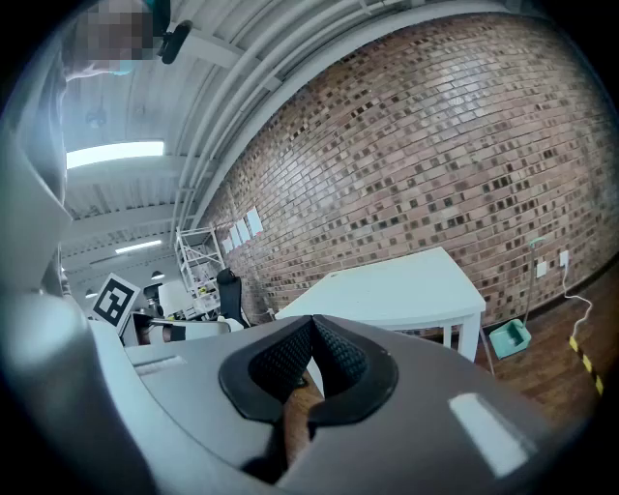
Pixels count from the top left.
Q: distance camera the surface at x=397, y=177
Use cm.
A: About 77 cm.
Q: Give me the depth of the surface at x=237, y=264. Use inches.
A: About 83 in.
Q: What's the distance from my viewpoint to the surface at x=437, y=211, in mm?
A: About 674 mm.
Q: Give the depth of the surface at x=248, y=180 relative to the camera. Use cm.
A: About 158 cm.
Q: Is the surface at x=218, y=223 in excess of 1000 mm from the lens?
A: Yes.
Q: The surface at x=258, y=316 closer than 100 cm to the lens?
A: No.
